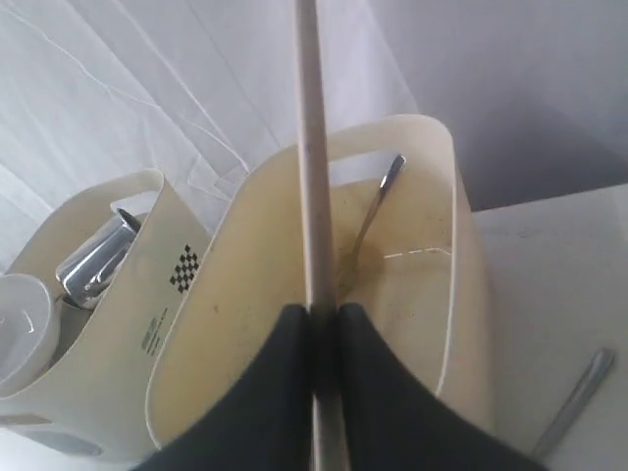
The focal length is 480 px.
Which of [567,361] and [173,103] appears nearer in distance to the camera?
[567,361]

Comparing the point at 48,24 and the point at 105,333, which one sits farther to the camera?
the point at 48,24

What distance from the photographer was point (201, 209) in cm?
66.1

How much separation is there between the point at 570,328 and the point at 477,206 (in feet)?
0.655

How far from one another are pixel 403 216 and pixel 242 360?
0.186m

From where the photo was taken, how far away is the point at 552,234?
1.296 ft

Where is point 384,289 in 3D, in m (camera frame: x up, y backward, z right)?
(-0.067, -0.438, 0.064)

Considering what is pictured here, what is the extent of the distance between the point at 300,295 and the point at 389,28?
0.243 metres

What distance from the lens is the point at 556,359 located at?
0.328m

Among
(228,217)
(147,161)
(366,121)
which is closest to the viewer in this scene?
(228,217)

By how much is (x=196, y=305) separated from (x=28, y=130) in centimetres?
42.8

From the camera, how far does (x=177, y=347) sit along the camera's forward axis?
1.041 feet

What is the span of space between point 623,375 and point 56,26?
57.4 centimetres

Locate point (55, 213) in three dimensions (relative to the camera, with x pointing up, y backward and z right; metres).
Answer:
(0.003, -0.576, -0.304)

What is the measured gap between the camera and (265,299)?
1.342ft

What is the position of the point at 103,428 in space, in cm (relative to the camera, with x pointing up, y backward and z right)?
(-17.3, -39.8, -17.0)

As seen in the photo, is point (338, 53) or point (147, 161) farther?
point (147, 161)

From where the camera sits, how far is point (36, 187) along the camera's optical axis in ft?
2.319

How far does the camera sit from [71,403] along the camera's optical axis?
0.375 m

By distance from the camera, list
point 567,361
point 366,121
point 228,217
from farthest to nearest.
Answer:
point 366,121 > point 228,217 > point 567,361

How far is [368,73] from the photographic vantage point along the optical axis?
1.443 feet

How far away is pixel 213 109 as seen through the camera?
52.8 centimetres

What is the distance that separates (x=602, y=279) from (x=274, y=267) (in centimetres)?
25.4
